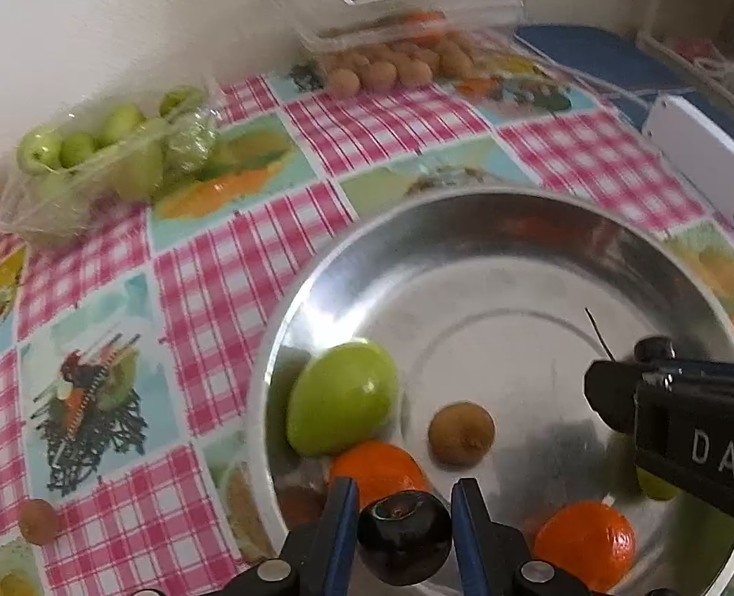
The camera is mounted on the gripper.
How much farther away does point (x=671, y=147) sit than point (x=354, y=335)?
by 2.6 in

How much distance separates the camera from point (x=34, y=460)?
Depth: 7.6 in.

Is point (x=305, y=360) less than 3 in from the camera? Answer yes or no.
No.

